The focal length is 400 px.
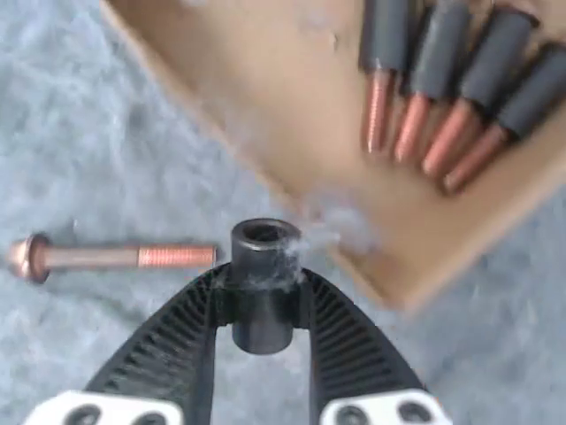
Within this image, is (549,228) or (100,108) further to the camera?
(549,228)

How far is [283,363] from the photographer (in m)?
0.174

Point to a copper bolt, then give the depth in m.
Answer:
(113, 257), 0.162 m

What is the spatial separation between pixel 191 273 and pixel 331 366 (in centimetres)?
9.5

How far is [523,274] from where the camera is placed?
178 mm

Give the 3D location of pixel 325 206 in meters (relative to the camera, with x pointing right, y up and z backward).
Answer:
(0.014, 0.003, -0.165)

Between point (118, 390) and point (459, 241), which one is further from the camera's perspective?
point (459, 241)

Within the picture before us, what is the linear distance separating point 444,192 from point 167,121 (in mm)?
119

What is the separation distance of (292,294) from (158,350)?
0.041 m

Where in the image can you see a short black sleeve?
(263, 285)

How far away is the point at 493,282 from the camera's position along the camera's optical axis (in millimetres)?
177

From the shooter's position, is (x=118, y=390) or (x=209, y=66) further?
(x=209, y=66)

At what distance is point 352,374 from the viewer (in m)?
0.086

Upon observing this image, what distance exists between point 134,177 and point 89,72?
4.4 cm

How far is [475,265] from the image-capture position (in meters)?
0.176

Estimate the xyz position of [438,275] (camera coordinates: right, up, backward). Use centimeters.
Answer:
(4.9, -2.1, -13.4)

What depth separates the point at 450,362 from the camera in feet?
0.588

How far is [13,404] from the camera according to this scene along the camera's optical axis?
16.6cm

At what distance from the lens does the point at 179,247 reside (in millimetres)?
162

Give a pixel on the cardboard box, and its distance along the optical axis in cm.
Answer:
(257, 106), 16.0 cm
